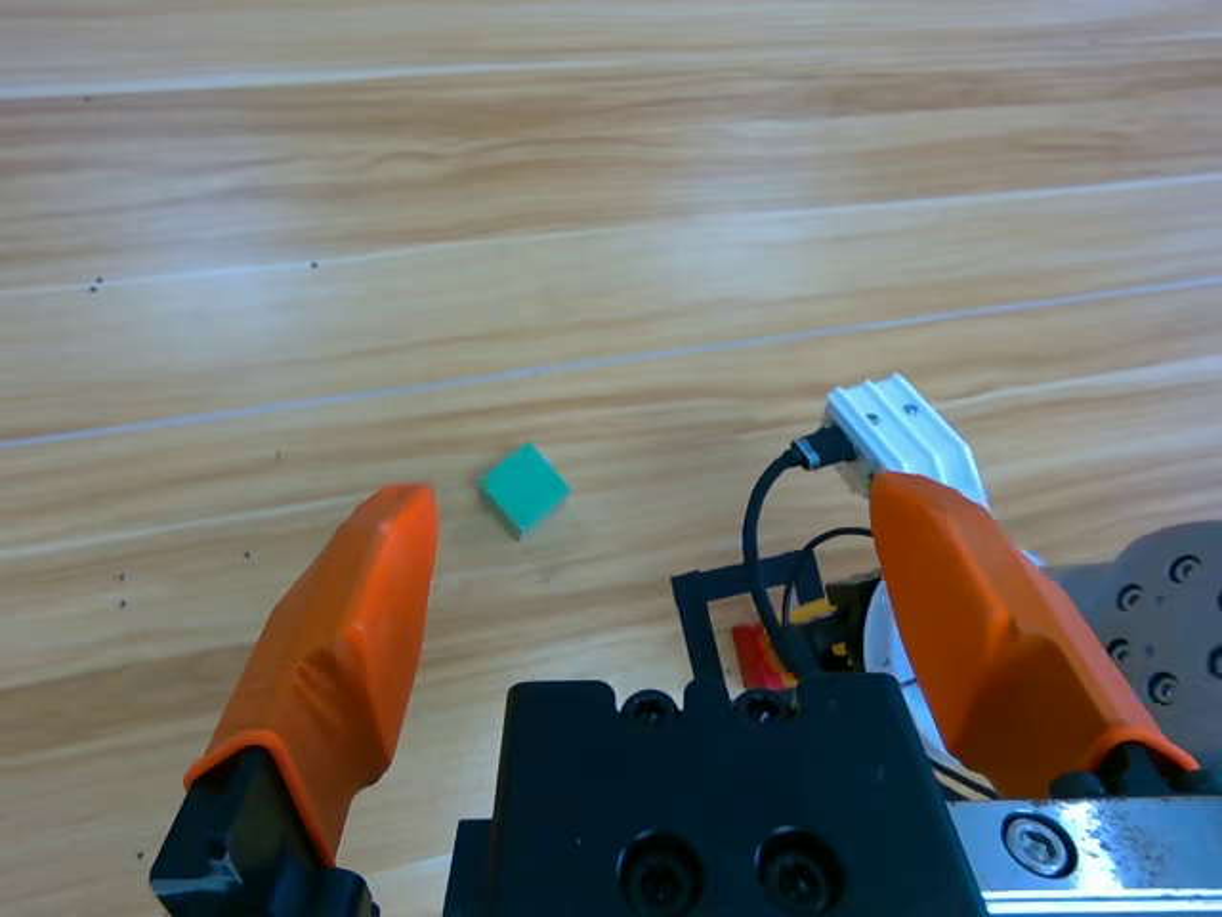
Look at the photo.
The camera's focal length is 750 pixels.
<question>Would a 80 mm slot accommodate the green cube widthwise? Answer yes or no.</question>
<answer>yes</answer>
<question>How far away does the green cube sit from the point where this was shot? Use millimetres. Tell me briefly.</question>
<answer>It's about 452 mm away.</answer>
